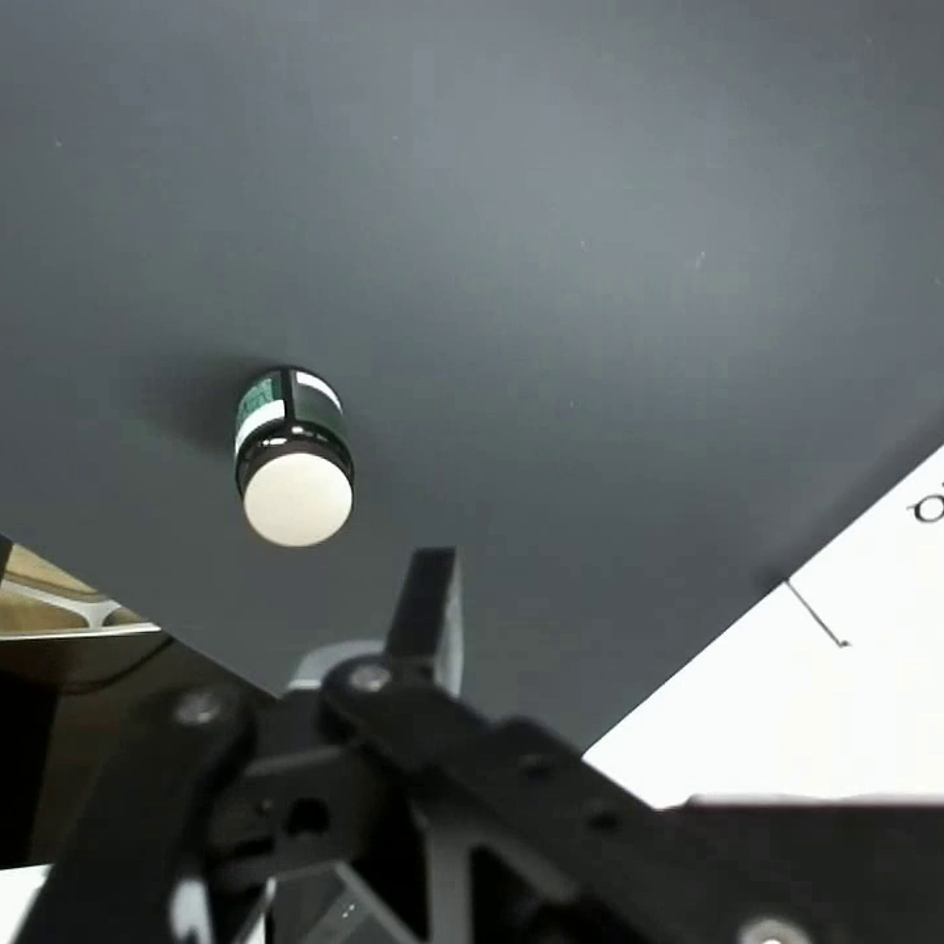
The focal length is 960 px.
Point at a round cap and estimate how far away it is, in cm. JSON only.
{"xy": [296, 496], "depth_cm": 49.6}
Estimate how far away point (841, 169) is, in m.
0.62
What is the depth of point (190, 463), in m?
0.60
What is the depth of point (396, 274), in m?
0.57
